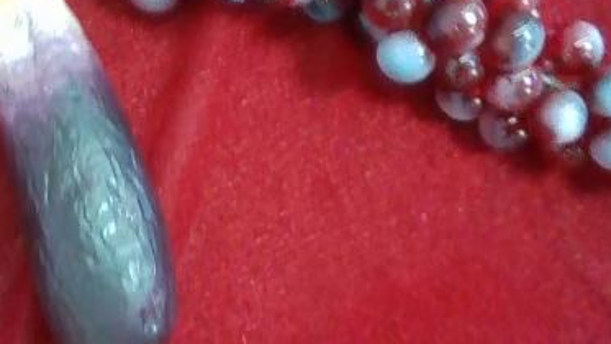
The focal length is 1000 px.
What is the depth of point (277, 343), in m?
0.338
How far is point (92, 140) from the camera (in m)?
0.296
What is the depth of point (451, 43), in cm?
31.5
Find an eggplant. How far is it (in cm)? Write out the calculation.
Location: (92, 218)
Endpoints: (5, 146), (123, 114)
Size in pixels = √((123 - 5)² + (146 - 114)²) = 122 px
Actual size ≈ 3.7 cm
Distance from the camera = focal length · actual size / size in pixels = 1000 · 3.7 / 122 = 30.3 cm
